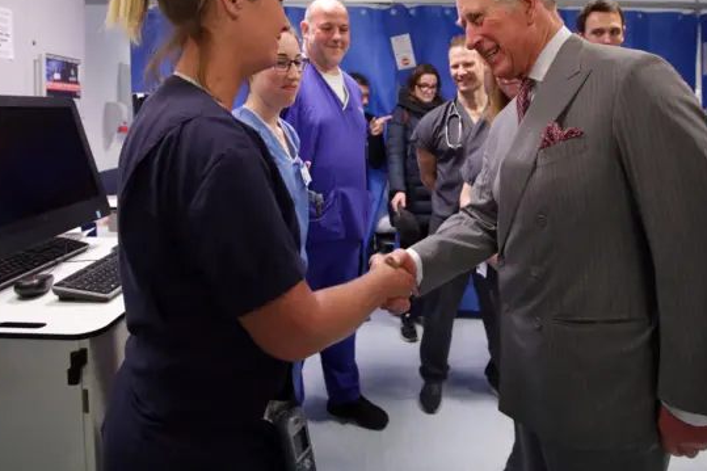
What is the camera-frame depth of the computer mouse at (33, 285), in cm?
153.6
